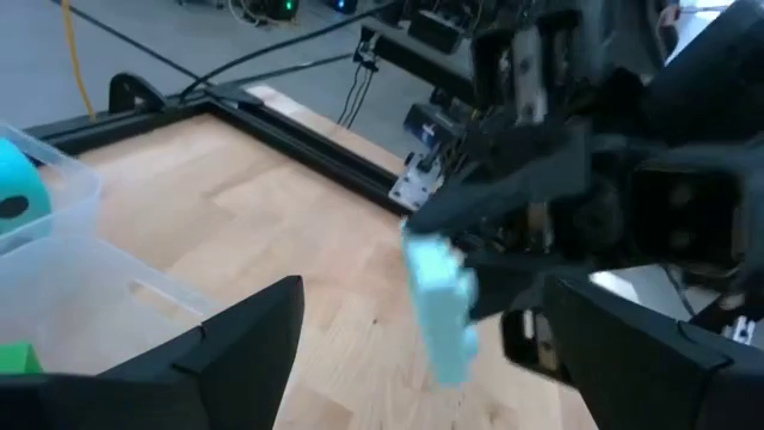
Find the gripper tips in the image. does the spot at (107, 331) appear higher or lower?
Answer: Lower.
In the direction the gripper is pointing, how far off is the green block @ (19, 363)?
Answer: 4.4 centimetres.
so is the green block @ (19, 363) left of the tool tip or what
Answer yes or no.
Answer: Yes.
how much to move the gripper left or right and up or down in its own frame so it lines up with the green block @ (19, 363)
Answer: 17.6 centimetres to the left, 6.5 centimetres down.
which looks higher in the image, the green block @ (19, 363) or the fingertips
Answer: The fingertips.
